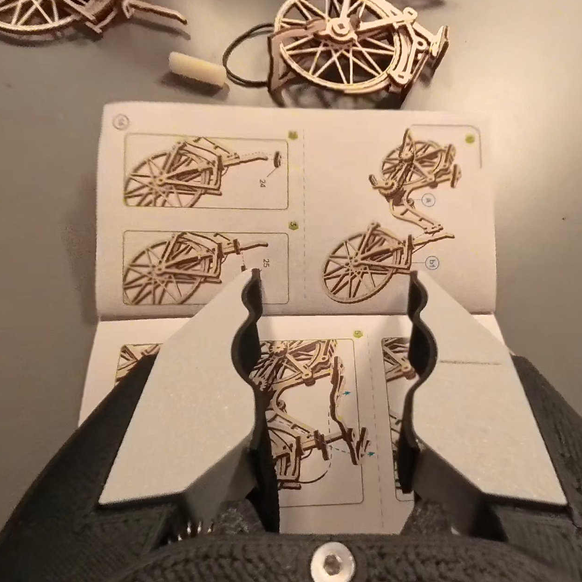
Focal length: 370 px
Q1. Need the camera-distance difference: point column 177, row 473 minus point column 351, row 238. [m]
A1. -0.093 meters.

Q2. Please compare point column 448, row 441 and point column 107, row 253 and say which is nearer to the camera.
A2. Point column 448, row 441.

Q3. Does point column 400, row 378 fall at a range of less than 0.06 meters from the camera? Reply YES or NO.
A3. NO.

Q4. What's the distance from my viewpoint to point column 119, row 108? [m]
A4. 0.177 meters.

